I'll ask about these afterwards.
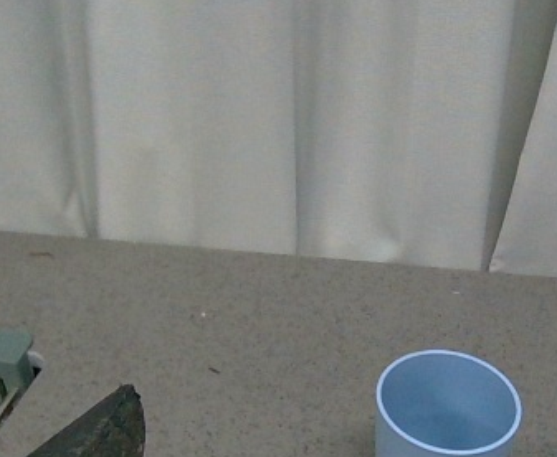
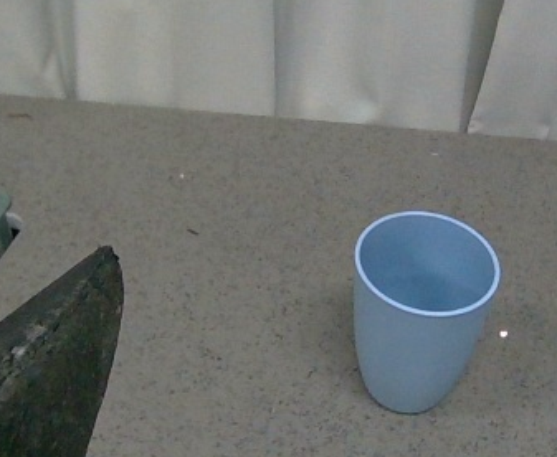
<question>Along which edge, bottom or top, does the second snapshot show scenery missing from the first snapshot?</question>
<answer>bottom</answer>
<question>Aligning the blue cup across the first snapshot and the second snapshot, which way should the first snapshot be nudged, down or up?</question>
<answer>up</answer>
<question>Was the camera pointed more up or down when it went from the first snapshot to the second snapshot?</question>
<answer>down</answer>
